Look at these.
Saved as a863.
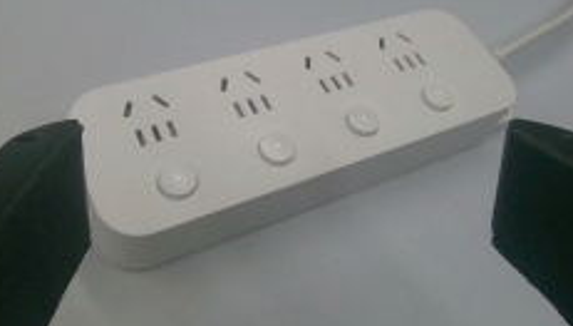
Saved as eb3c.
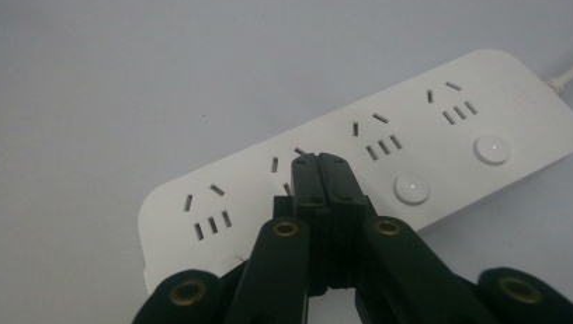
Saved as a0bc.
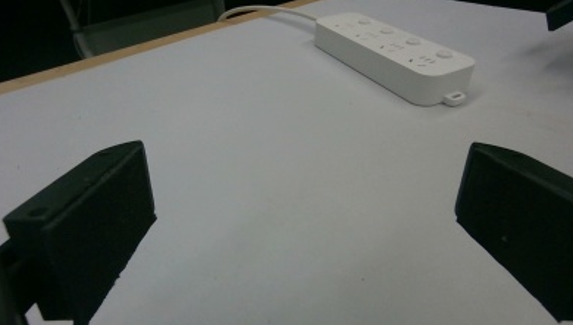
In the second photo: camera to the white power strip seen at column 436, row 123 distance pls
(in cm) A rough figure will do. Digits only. 14
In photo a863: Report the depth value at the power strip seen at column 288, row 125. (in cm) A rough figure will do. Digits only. 22
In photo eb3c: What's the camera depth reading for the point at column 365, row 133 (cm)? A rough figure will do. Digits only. 14
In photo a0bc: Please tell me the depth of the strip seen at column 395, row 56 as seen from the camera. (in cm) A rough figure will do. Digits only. 32
